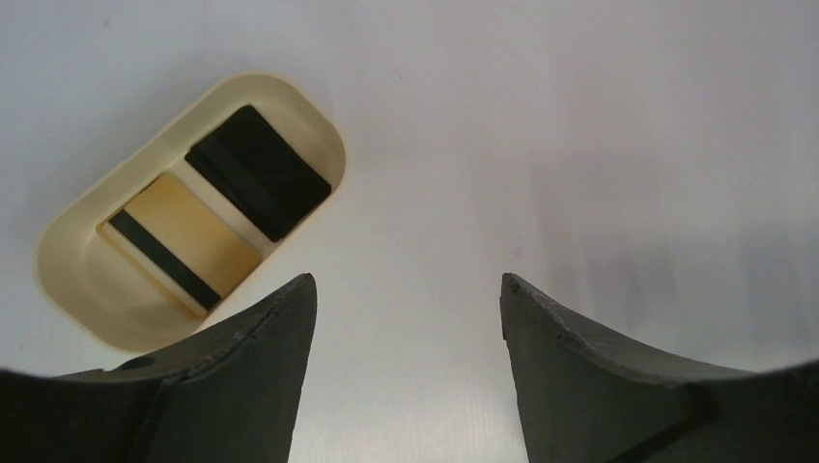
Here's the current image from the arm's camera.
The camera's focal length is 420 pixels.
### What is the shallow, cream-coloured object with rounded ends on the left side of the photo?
An oval tray

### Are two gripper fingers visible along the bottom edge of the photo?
Yes, two are visible

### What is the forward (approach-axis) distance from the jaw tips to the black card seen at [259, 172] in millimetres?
Roughly 143 mm ahead of the tips.

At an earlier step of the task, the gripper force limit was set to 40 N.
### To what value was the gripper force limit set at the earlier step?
The gripper force limit was set to 40 N.

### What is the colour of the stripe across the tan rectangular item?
Black

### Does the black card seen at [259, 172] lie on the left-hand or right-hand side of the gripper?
Easy: left.

